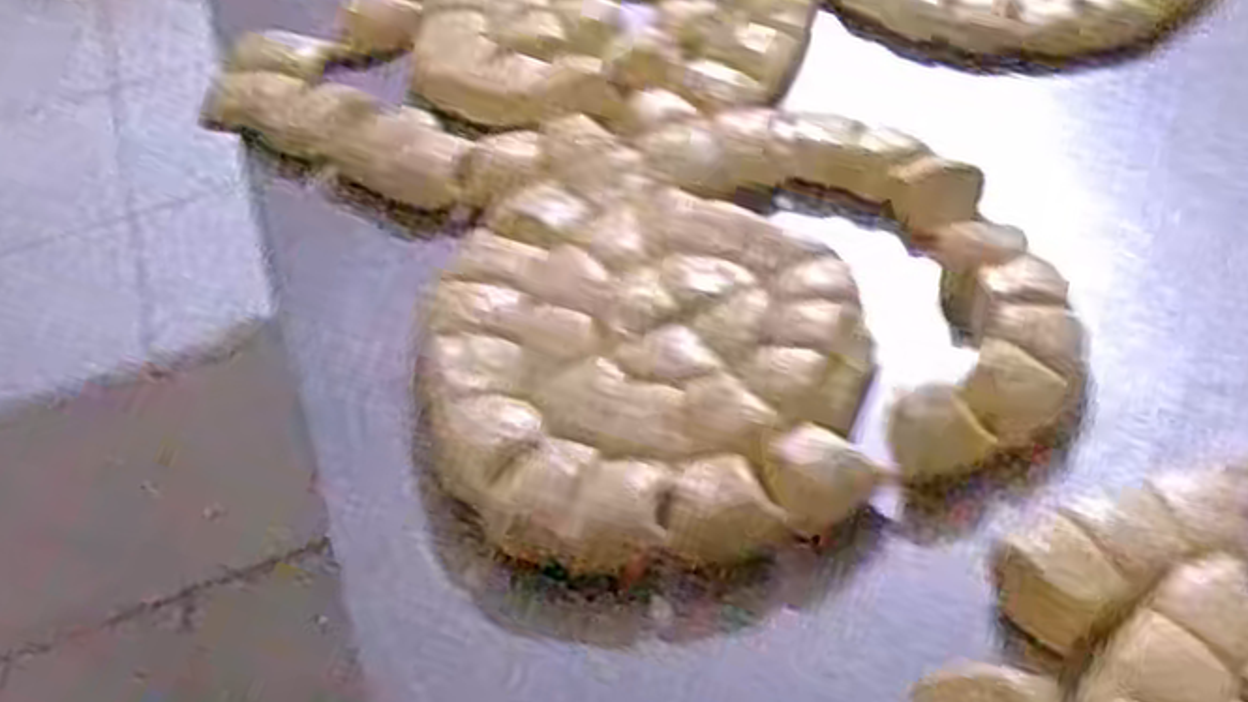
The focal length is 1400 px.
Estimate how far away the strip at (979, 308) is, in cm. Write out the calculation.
Edges: (764, 108), (1033, 454)
True size ≈ 21.7 cm
Apparent size = √((1033 - 764)² + (454 - 108)²) = 438 px
Distance = focal length × true size / apparent size = 1400 × 21.7 / 438 = 69.4 cm
